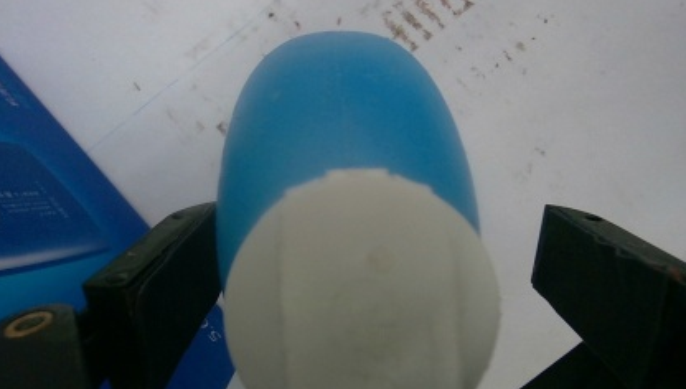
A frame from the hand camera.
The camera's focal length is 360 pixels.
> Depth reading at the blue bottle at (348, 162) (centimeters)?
4.7 centimeters.
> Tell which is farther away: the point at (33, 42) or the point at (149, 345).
The point at (33, 42).
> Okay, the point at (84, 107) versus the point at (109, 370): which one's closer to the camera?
The point at (109, 370).
